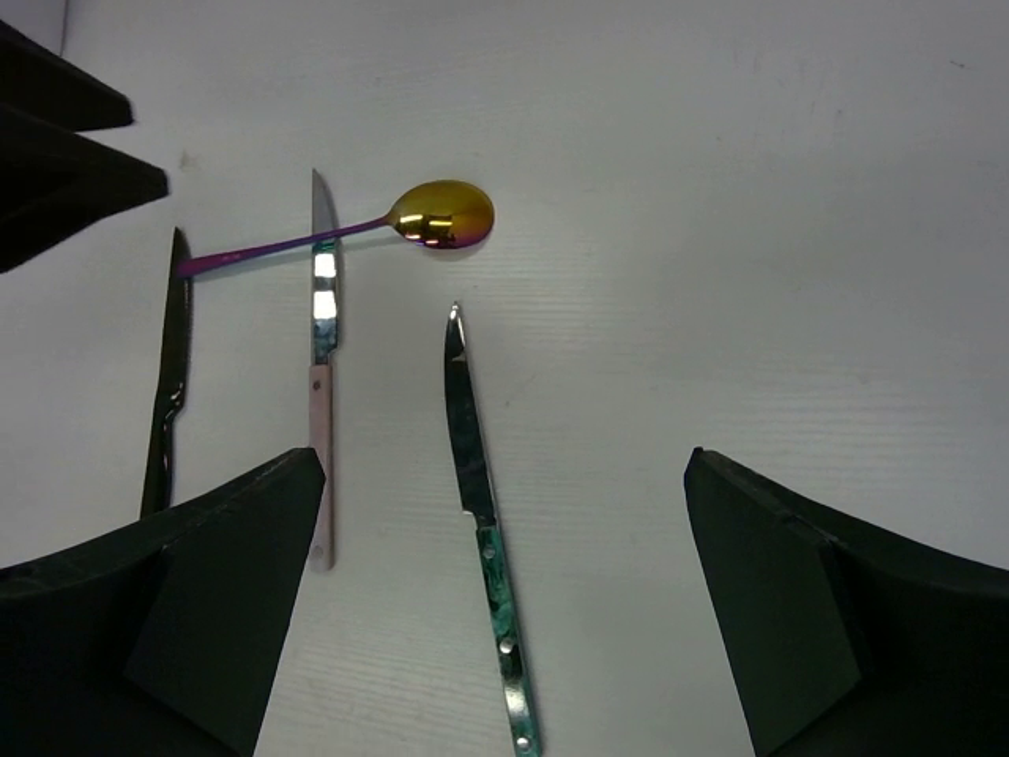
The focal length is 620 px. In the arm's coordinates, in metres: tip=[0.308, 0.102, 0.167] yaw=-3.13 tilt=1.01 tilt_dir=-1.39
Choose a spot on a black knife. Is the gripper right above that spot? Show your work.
Black knife: at (177, 331)
Where the gripper would land: (595, 461)
Error right in the picture ≈ -0.258 m
Error up in the picture ≈ 0.082 m
Picture right, in the arm's axes = (cos(yaw), sin(yaw)) = (cos(-3.13), sin(-3.13)) = (-1.000, -0.012)
Picture up, in the arm's axes = (-sin(yaw), cos(yaw)) = (0.012, -1.000)
Move = error right · picture right + error up · picture up = -0.258 · (-1.000, -0.012) + 0.082 · (0.012, -1.000) = (0.259, -0.079) m
New position = tip + move = (0.308, 0.102) + (0.259, -0.079) = (0.567, 0.023) m
Length of the move = √(0.259² + (-0.079)²) = 0.271 m
Lined up (within 0.02 m)? 0.271 ≥ 0.02, so no
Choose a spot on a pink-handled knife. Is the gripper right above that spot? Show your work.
Pink-handled knife: at (327, 267)
Where the gripper would land: (595, 461)
Error right in the picture ≈ -0.153 m
Error up in the picture ≈ 0.113 m
Picture right, in the arm's axes = (cos(yaw), sin(yaw)) = (cos(-3.13), sin(-3.13)) = (-1.000, -0.012)
Picture up, in the arm's axes = (-sin(yaw), cos(yaw)) = (0.012, -1.000)
Move = error right · picture right + error up · picture up = -0.153 · (-1.000, -0.012) + 0.113 · (0.012, -1.000) = (0.154, -0.111) m
New position = tip + move = (0.308, 0.102) + (0.154, -0.111) = (0.462, -0.009) m
Length of the move = √(0.154² + (-0.111)²) = 0.190 m
Lined up (within 0.02 m)? 0.190 ≥ 0.02, so no
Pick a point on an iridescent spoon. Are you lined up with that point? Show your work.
Iridescent spoon: at (446, 213)
Where the gripper would land: (595, 461)
Error right in the picture ≈ -0.074 m
Error up in the picture ≈ 0.133 m
Picture right, in the arm's axes = (cos(yaw), sin(yaw)) = (cos(-3.13), sin(-3.13)) = (-1.000, -0.012)
Picture up, in the arm's axes = (-sin(yaw), cos(yaw)) = (0.012, -1.000)
Move = error right · picture right + error up · picture up = -0.074 · (-1.000, -0.012) + 0.133 · (0.012, -1.000) = (0.076, -0.132) m
New position = tip + move = (0.308, 0.102) + (0.076, -0.132) = (0.384, -0.030) m
Length of the move = √(0.076² + (-0.132)²) = 0.152 m
Lined up (within 0.02 m)? 0.152 ≥ 0.02, so no
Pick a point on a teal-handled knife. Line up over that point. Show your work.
Teal-handled knife: at (461, 401)
Where the gripper would land: (595, 461)
Error right in the picture ≈ -0.070 m
Error up in the picture ≈ 0.032 m
Picture right, in the arm's axes = (cos(yaw), sin(yaw)) = (cos(-3.13), sin(-3.13)) = (-1.000, -0.012)
Picture up, in the arm's axes = (-sin(yaw), cos(yaw)) = (0.012, -1.000)
Move = error right · picture right + error up · picture up = -0.070 · (-1.000, -0.012) + 0.032 · (0.012, -1.000) = (0.070, -0.031) m
New position = tip + move = (0.308, 0.102) + (0.070, -0.031) = (0.378, 0.071) m
Length of the move = √(0.070² + (-0.031)²) = 0.077 m
Lined up to begin with (within 0.02 m)? 0.077 ≥ 0.02, so no
